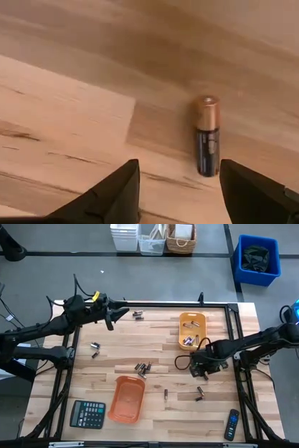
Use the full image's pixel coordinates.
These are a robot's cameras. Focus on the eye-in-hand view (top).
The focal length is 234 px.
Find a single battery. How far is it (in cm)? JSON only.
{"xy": [205, 145], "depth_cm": 13.8}
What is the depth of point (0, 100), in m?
0.143
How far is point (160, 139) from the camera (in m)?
0.147
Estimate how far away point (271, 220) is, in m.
0.066
